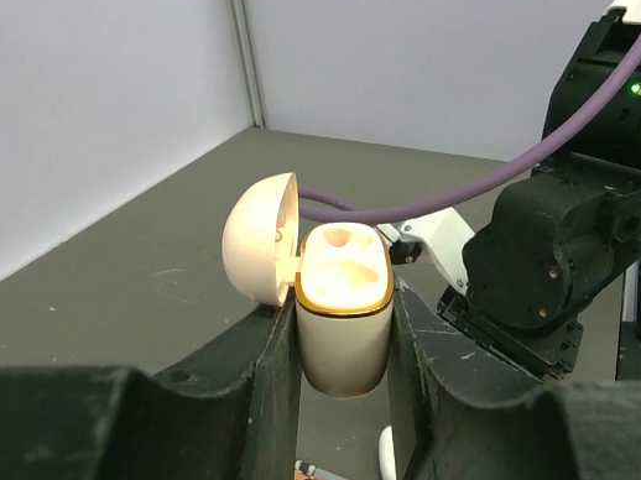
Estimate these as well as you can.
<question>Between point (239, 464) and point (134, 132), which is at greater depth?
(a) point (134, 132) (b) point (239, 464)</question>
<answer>a</answer>
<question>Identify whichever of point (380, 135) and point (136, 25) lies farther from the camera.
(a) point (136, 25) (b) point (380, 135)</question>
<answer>b</answer>
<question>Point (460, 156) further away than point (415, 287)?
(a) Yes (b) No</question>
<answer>a</answer>
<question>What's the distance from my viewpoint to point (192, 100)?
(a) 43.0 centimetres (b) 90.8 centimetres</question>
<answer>b</answer>
